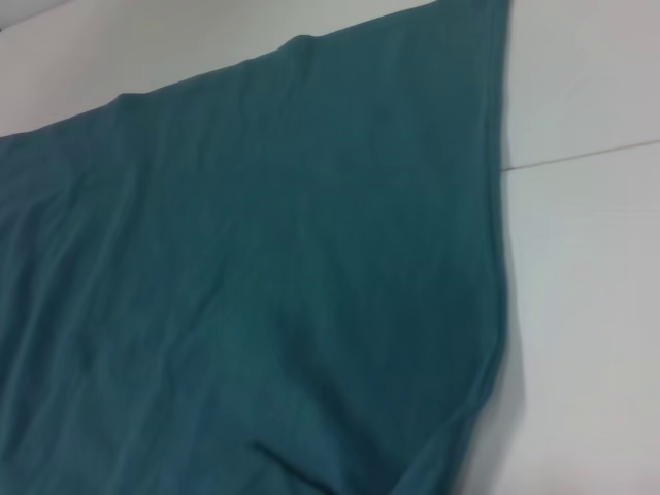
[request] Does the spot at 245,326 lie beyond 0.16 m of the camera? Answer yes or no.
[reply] yes
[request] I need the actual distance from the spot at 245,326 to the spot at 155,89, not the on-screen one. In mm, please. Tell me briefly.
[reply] Between the spot at 245,326 and the spot at 155,89, the distance is 361 mm.
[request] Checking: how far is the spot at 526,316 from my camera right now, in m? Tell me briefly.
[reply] The distance from the camera to the spot at 526,316 is 0.270 m.
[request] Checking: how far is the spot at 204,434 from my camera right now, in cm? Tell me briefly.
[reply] The camera is separated from the spot at 204,434 by 29.1 cm.
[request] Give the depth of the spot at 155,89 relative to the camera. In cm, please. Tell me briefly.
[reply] The z-distance from the camera to the spot at 155,89 is 60.5 cm.
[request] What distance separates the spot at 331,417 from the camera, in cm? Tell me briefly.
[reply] Looking through the camera, the spot at 331,417 is about 26.8 cm away.
